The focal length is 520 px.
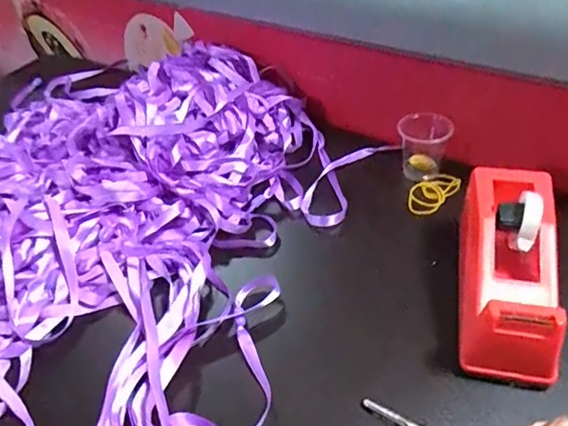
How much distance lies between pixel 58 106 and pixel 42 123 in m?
0.031

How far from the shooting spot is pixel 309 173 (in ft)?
1.784

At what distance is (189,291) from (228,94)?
0.229 m

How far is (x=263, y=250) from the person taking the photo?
46.8cm

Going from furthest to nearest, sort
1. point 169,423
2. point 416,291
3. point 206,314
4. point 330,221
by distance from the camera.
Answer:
point 416,291 → point 330,221 → point 206,314 → point 169,423

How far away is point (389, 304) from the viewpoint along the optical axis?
546mm

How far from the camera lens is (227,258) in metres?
0.459

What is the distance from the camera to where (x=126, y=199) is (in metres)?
0.469

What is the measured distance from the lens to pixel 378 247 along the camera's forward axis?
20.26 inches

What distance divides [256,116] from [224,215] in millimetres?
135

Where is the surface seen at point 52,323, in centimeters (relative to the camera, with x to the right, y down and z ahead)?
(-18.5, 8.8, 41.3)

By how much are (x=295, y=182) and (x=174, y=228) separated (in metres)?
0.135

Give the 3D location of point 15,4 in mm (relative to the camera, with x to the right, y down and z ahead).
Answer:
(-472, -367, 909)

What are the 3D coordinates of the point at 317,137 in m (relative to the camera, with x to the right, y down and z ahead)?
(0.037, -0.083, 0.572)

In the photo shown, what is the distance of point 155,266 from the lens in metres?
0.440

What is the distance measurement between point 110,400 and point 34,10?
0.758 m

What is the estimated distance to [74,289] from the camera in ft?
1.406

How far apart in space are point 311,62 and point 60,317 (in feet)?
1.181

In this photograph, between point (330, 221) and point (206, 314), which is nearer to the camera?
point (206, 314)

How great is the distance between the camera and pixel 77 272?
43.5 cm

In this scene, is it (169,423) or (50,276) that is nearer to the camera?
(169,423)

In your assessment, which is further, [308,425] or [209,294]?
[308,425]

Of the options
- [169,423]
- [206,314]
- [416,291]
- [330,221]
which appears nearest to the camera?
[169,423]
